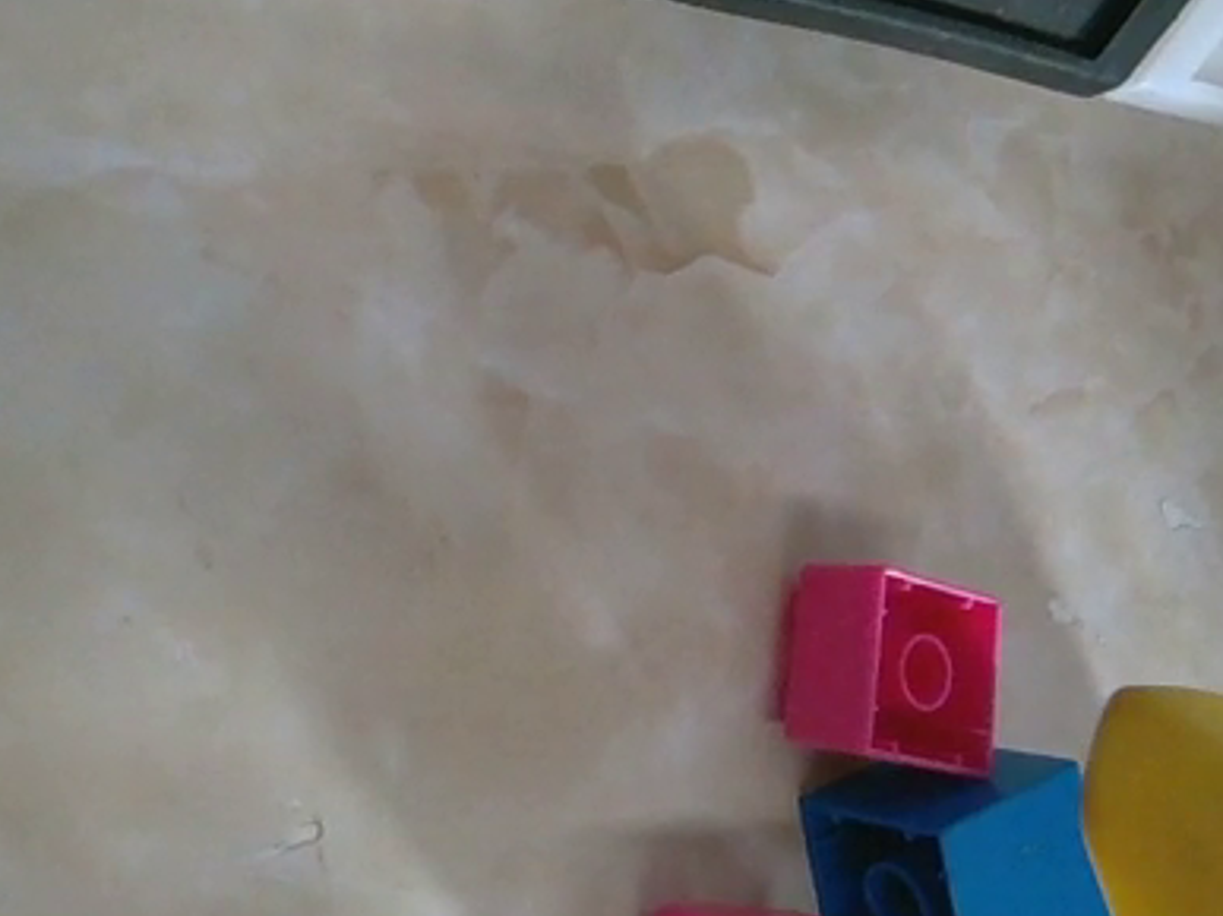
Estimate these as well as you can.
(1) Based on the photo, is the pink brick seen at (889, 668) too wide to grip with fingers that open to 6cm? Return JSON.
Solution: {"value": false}
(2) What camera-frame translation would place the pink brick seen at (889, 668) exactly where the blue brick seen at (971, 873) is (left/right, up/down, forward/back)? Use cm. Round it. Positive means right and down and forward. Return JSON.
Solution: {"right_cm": 1, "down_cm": 3, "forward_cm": -1}
